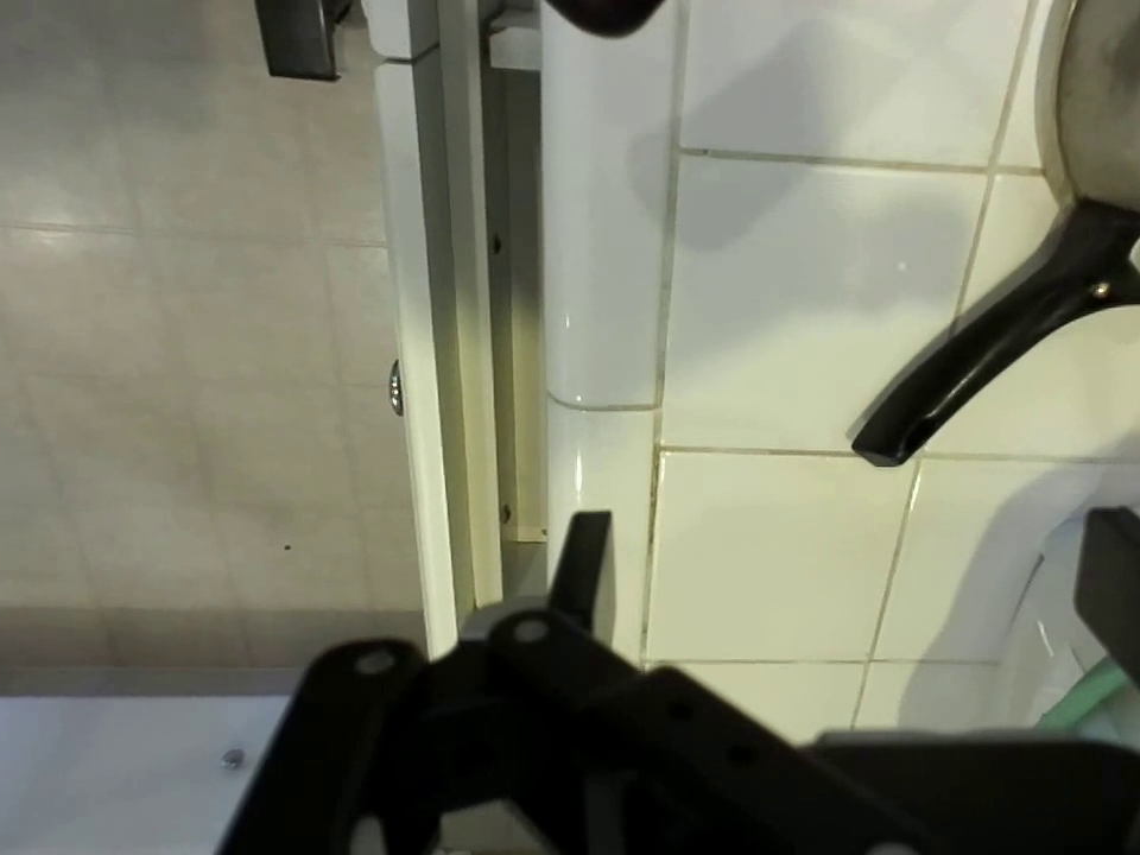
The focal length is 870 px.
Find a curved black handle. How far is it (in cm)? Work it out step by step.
Location: (1082, 280)
Edges: (879, 402), (1136, 242)
Span in pixels = √((1136 - 879)² + (402 - 242)²) = 303 px
Actual span ≈ 9.8 cm
Distance = focal length × actual span / span in pixels = 870 × 9.8 / 303 = 28.1 cm
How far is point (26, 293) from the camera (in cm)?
124.9
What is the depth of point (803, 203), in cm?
28.5
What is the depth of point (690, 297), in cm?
29.8
